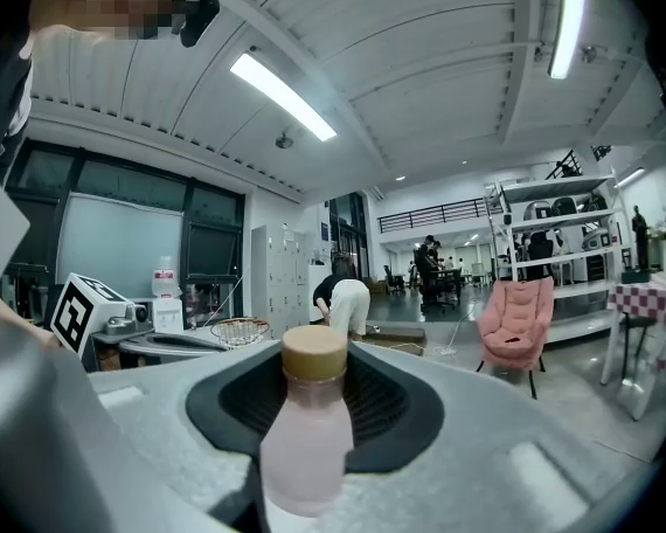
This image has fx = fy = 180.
Question: Which is farther out, the spot at pixel (423, 348) or the spot at pixel (324, 270)?
Answer: The spot at pixel (324, 270).

Question: Camera distance of the spot at pixel (374, 144)?
Answer: 2.08 metres.

Question: Could you check if the spot at pixel (182, 276) is closer to the camera than 4 metres? Yes or no?
Answer: Yes.

Question: What's the camera depth reading for the spot at pixel (167, 217)?
Answer: 1.81 metres.

Question: How far away from the viewer does the spot at pixel (458, 208) sit?
Answer: 5.20 metres.

